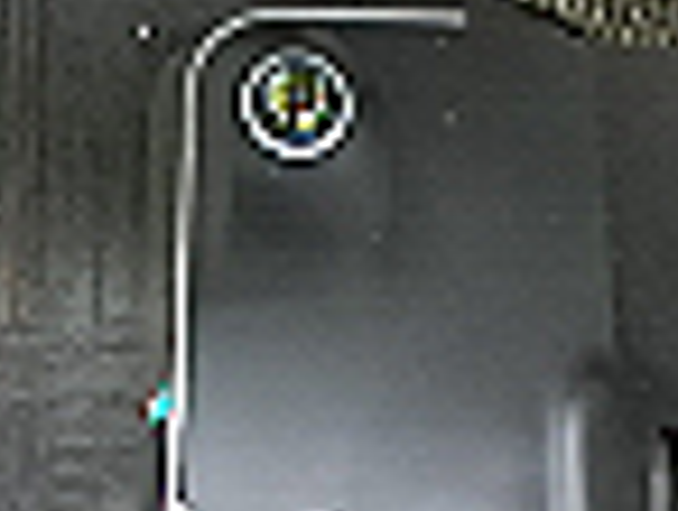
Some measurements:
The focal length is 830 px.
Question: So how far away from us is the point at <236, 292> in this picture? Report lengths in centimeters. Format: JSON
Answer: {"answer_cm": 41.8}

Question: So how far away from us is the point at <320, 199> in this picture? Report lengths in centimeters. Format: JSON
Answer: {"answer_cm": 43.1}

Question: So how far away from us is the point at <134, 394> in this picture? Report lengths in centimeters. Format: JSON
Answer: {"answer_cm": 67.8}

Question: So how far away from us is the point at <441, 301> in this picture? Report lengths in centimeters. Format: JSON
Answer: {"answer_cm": 43.5}

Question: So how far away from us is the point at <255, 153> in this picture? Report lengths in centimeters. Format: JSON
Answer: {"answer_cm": 42.8}

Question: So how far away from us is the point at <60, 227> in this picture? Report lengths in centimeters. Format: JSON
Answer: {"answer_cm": 67.1}

